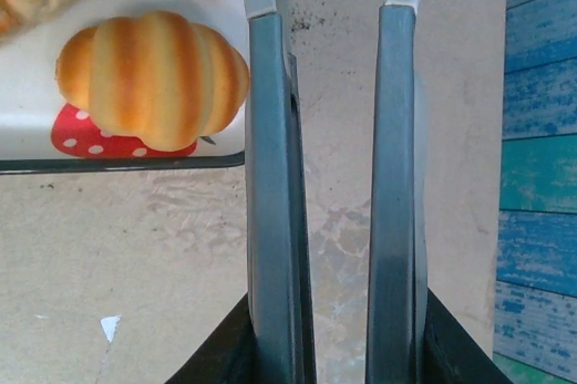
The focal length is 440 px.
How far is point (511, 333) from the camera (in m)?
0.468
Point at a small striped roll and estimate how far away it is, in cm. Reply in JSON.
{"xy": [156, 79], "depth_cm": 19.6}
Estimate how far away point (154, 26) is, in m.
0.201
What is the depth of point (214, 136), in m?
0.256
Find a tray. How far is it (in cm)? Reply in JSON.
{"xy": [30, 132], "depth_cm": 20.6}
